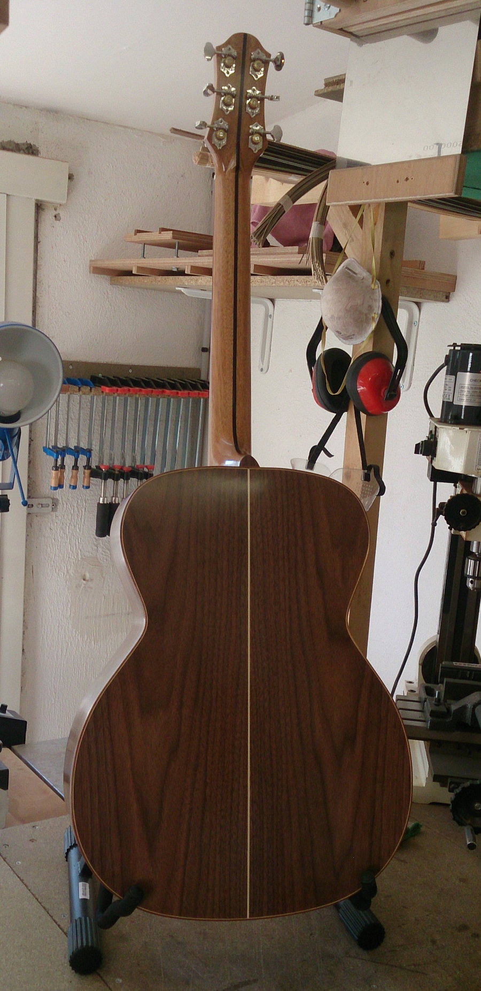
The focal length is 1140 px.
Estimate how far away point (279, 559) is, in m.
1.383
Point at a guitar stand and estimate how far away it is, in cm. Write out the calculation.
Pixel: (87, 909)
Edges: (69, 826), (95, 968)
Size in the image = sqrt((95 - 69)**2 + (968 - 826)**2) = 144 px
Actual size ~ 17.6 cm
Distance from the camera = focal length * actual size / size in the image = 1140 * 17.6 / 144 = 139.3 cm
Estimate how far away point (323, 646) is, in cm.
138.6
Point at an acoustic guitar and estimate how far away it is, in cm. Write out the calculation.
Pixel: (237, 646)
Edges: (237, 33), (237, 914)
Size in the image = 914 - 33 = 881 px
Actual size ~ 105.0 cm
Distance from the camera = focal length * actual size / size in the image = 1140 * 105.0 / 881 = 135.9 cm
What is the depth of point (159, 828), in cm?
131.6
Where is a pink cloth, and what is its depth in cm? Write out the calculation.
Pixel: (295, 222)
Edges: (251, 233), (330, 224)
Size in the image = sqrt((330 - 251)**2 + (233 - 224)**2) = 80 px
Actual size ~ 15.5 cm
Distance from the camera = focal length * actual size / size in the image = 1140 * 15.5 / 80 = 220.9 cm
